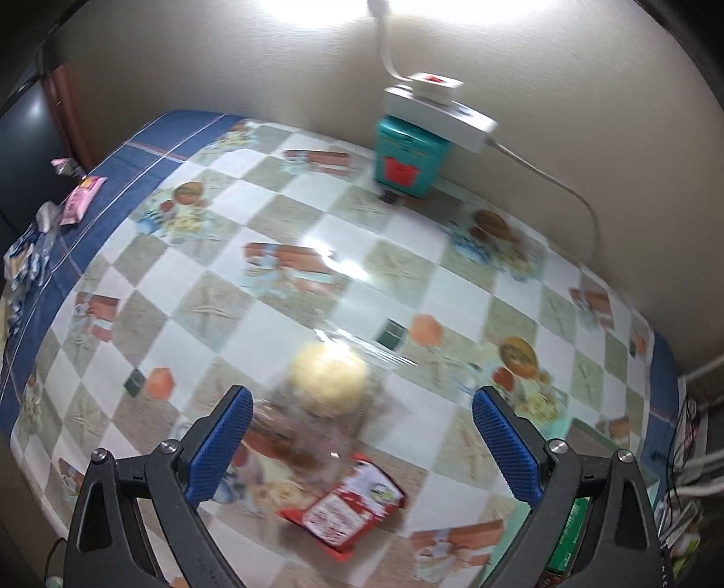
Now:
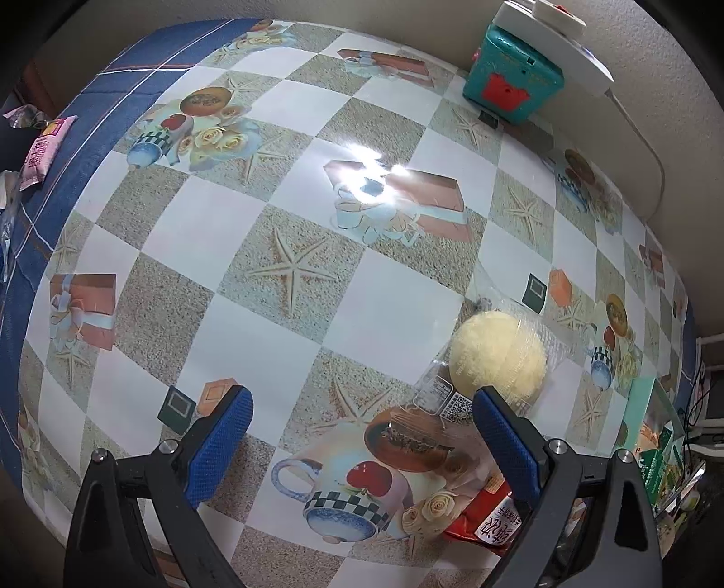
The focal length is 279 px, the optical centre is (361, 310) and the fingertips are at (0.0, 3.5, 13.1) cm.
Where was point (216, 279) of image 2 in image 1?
[171, 310]
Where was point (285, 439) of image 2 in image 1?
[187, 409]
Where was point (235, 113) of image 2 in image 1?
[203, 205]
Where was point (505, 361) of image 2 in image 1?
[314, 383]
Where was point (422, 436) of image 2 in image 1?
[274, 429]
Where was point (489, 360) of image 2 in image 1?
[304, 380]
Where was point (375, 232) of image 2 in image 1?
[263, 289]
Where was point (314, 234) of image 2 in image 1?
[227, 289]
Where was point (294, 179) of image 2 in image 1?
[225, 254]
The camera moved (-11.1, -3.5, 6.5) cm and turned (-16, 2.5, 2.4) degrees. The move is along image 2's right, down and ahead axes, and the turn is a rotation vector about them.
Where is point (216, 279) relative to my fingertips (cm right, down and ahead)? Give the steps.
Match in image 1: (171, 310)
Lens distortion: too large to triangulate
Depth: about 14.3 cm
Right of the camera: about -8.2 cm
Down from the camera: about -1.8 cm
From the fingertips = (right, down, depth) - fingertips = (-8.2, -1.8, 14.3) - (0.0, 3.5, 13.1) = (-8.2, -5.3, 1.2) cm
Between the fingers? no
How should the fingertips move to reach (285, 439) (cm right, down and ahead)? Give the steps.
Match in image 1: (187, 409)
Lens distortion: too large to triangulate
Depth: about 13.5 cm
Right of the camera: about -4.1 cm
Down from the camera: about 7.0 cm
From the fingertips = (right, down, depth) - fingertips = (-4.1, 7.0, 13.5) - (0.0, 3.5, 13.1) = (-4.1, 3.5, 0.4) cm
Between the fingers? no
